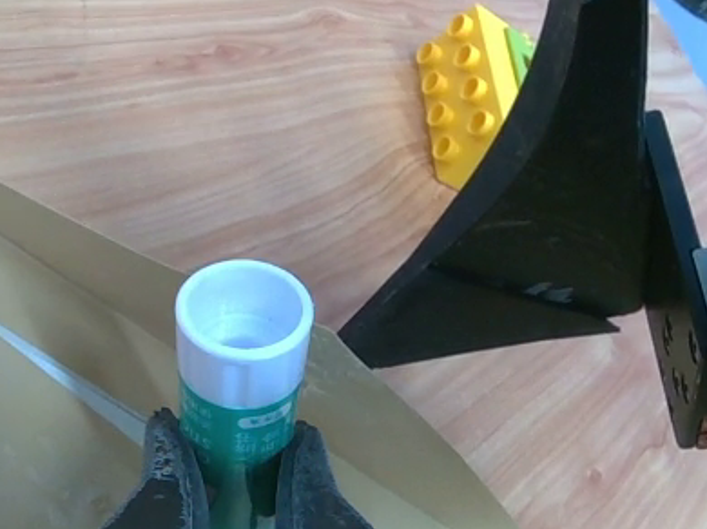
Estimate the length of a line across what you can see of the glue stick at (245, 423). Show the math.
Physical size ≈ 1.7 cm
Opposite edges: (182, 423), (292, 423)
Size in pixels = 292 − 182 = 110 px
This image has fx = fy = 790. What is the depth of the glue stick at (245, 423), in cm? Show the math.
Depth = focal length × physical size / size in pixels = 790 × 1.7 / 110 = 12.2 cm
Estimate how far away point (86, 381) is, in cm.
17.0
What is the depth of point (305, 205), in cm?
23.9
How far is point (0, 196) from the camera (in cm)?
16.7
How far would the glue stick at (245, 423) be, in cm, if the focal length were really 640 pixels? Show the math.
Depth = focal length × physical size / size in pixels = 640 × 1.7 / 110 = 9.9 cm
